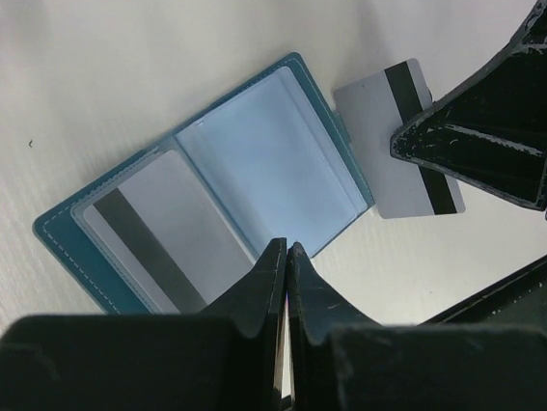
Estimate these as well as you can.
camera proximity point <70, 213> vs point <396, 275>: point <70, 213>
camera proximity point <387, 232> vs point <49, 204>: point <49, 204>
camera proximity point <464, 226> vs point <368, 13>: point <368, 13>
